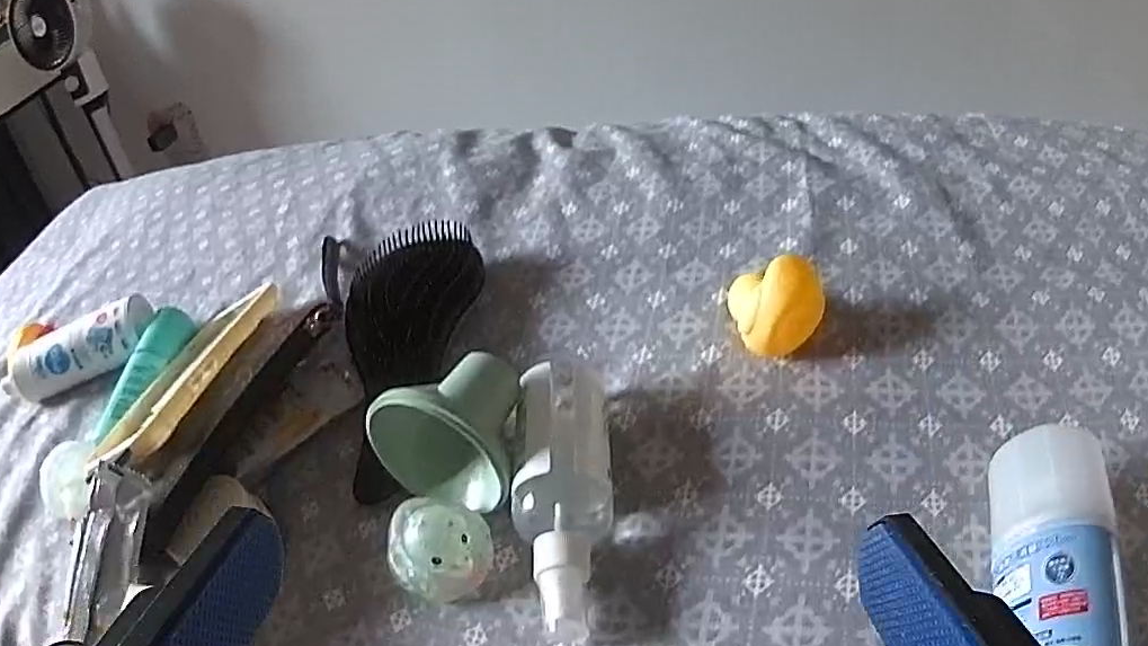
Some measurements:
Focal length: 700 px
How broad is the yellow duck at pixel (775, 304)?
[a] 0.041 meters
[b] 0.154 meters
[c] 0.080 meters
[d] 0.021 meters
[a]

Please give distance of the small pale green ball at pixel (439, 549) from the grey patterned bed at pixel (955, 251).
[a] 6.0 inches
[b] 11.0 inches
[b]

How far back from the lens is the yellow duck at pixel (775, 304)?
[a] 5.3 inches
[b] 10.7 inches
[b]

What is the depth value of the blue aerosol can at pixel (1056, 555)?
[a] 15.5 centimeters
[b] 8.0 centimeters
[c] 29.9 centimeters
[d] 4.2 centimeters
[a]

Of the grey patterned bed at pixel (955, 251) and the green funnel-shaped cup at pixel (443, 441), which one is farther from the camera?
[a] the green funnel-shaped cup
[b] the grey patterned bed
[b]

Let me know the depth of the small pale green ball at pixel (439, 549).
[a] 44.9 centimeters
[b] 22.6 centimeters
[b]

